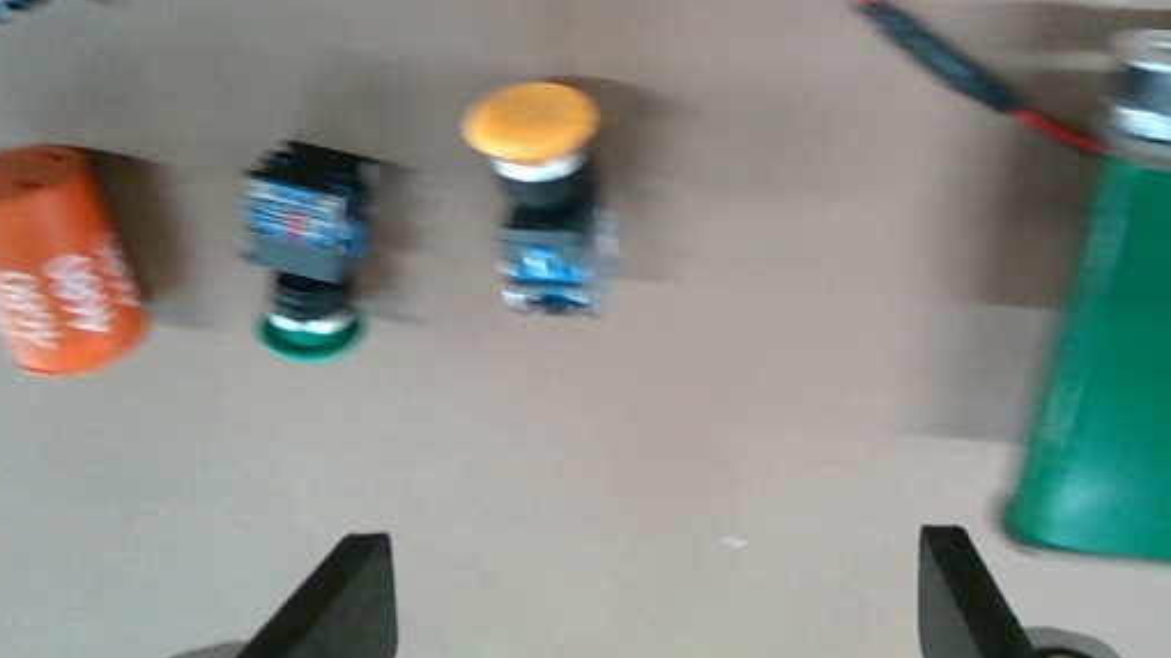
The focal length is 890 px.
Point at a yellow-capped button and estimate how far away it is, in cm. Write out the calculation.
Location: (523, 123)
Endpoints: (463, 123), (599, 123)
Size in the image = 599 - 463 = 136 px
Actual size ≈ 4.3 cm
Depth = focal length × actual size / size in the image = 890 × 4.3 / 136 = 28.1 cm
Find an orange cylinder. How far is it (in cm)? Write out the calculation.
Location: (54, 277)
Endpoints: (4, 151), (88, 368)
Size in the image = √((88 - 4)² + (368 - 151)²) = 233 px
Actual size ≈ 8.8 cm
Depth = focal length × actual size / size in the image = 890 × 8.8 / 233 = 33.6 cm
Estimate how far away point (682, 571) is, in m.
0.439
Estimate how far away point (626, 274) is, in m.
0.345
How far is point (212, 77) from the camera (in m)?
0.317
